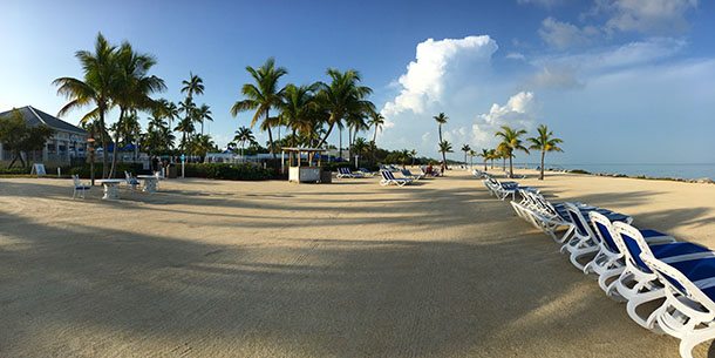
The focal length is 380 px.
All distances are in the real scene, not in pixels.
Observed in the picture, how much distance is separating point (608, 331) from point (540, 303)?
2.13 ft

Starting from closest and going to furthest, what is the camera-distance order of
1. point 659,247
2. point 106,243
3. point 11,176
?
point 659,247, point 106,243, point 11,176

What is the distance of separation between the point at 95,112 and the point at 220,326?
1961 cm

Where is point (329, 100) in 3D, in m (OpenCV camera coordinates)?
(-2.03, -5.79, 27.89)

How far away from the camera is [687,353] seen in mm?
2574

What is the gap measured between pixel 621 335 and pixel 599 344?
0.31 meters

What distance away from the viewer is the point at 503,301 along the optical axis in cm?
371

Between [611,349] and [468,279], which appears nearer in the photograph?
[611,349]

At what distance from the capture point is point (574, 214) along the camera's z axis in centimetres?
535

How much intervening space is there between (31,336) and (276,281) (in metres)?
2.09

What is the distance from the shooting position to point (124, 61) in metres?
16.8

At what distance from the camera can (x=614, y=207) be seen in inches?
450

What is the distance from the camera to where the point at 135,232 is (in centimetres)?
686

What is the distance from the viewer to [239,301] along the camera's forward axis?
3635 millimetres

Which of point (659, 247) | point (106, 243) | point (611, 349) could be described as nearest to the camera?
point (611, 349)

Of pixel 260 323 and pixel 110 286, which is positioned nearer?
pixel 260 323

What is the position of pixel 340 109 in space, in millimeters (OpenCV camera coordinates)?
(-1260, -5126, 28047)

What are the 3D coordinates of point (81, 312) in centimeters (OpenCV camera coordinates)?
(-242, 117, 331)

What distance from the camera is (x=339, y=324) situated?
10.3 ft

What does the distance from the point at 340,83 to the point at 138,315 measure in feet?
84.2

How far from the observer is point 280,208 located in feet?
35.0

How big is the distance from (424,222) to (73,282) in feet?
20.7

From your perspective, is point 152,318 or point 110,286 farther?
point 110,286
